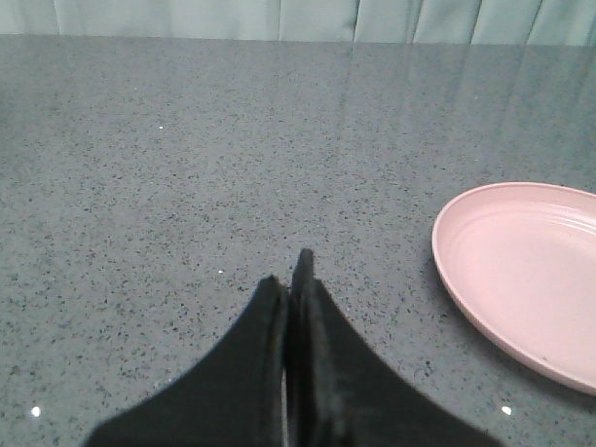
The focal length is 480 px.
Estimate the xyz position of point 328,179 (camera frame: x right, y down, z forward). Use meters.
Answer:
(0.028, -0.040, 0.438)

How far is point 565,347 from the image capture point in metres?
0.30

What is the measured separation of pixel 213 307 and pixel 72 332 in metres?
0.09

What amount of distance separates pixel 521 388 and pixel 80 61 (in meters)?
0.62

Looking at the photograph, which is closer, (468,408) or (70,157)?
(468,408)

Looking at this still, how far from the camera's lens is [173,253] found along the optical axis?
13.83 inches

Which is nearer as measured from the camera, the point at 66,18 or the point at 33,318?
the point at 33,318

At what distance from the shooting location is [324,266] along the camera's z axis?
0.35 m

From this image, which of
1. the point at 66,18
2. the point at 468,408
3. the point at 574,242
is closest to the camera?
the point at 468,408

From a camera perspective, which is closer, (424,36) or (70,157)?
(70,157)

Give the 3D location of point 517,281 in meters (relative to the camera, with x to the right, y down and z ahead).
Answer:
(0.155, 0.041, 0.342)

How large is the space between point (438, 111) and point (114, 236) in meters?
0.39

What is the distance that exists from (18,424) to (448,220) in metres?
0.30

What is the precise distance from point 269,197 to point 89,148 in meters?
0.19

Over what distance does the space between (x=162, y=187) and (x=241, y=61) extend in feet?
1.02

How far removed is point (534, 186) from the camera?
39.7 cm

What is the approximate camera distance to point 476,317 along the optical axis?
0.28 metres

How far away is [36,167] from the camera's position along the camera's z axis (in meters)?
0.43

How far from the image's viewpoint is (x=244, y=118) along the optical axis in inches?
20.68

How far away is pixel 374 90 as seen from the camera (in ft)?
1.98

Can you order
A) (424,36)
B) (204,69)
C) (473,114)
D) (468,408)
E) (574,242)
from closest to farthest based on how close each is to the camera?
(468,408)
(574,242)
(473,114)
(204,69)
(424,36)

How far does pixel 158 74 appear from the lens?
0.61 metres

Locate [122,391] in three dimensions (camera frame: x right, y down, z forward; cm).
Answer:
(-9.5, 9.1, 26.5)
